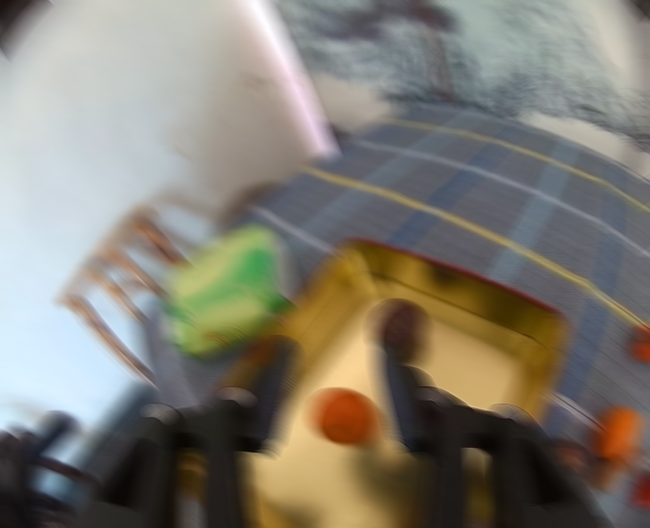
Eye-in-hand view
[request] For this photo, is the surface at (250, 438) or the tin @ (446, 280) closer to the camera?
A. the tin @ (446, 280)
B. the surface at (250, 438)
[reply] B
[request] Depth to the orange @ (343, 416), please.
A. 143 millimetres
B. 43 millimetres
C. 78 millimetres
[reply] A
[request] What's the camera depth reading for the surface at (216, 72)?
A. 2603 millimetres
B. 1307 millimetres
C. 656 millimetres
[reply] C
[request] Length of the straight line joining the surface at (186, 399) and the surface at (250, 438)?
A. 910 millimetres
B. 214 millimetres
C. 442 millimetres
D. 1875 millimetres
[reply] B
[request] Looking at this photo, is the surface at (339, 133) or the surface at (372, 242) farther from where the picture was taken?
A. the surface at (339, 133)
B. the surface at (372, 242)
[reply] A
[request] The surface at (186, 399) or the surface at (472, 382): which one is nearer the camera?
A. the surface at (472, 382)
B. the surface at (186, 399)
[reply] A
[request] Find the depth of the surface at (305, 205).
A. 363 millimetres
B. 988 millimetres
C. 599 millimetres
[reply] A
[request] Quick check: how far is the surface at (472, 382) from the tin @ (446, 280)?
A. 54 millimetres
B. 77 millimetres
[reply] B
